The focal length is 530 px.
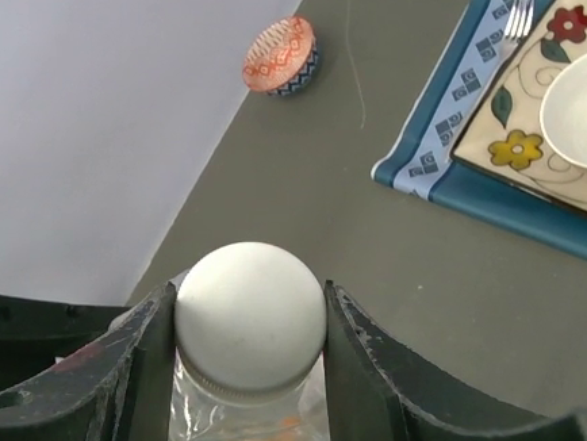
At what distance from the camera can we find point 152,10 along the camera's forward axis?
724 mm

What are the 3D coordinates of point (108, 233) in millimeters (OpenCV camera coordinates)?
(-281, 20, 794)

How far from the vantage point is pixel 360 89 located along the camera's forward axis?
68.5cm

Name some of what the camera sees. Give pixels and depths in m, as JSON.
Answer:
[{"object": "flowered square plate", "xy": [518, 111], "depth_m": 0.536}]

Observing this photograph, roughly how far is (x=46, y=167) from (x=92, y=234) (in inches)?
4.95

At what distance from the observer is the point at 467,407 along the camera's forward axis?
0.232ft

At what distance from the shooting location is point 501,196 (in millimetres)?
518

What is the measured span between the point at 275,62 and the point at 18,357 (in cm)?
60.1

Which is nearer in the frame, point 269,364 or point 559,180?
point 269,364

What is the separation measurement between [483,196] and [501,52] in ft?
0.56

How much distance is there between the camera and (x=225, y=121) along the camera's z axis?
86.4 cm

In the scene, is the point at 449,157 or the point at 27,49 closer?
the point at 449,157

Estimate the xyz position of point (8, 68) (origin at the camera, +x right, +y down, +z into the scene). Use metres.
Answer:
(-0.348, -0.186, 0.628)

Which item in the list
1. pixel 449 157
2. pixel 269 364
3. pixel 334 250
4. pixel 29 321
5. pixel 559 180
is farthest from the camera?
pixel 334 250

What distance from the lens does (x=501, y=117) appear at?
542 mm

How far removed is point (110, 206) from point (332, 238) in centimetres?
35.7

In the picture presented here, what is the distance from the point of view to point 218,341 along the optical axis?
124 millimetres

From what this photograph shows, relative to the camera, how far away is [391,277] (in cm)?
56.2
